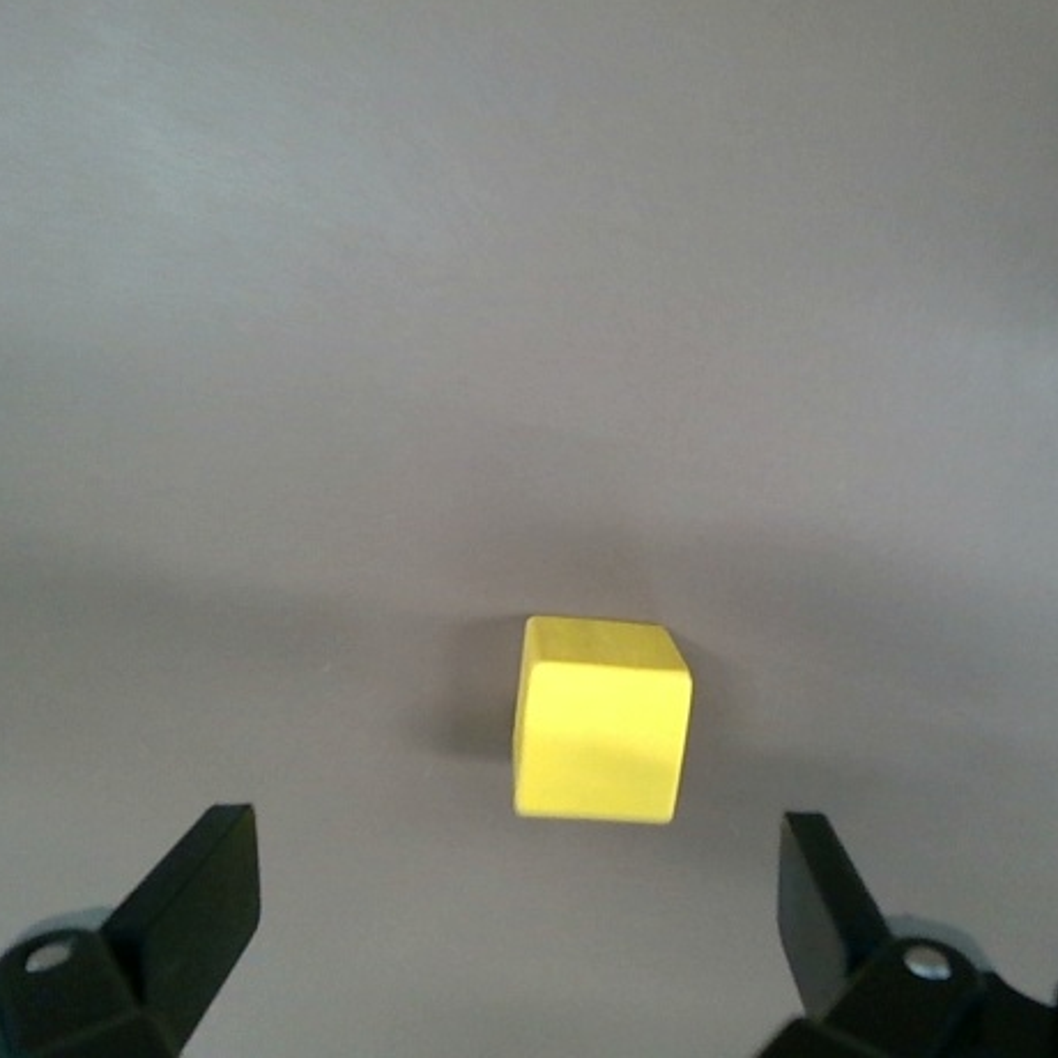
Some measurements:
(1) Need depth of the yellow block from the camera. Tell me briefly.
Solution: The distance from the camera to the yellow block is 265 mm.
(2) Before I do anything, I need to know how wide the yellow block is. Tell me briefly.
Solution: Edge to edge, the yellow block spans 51 mm.
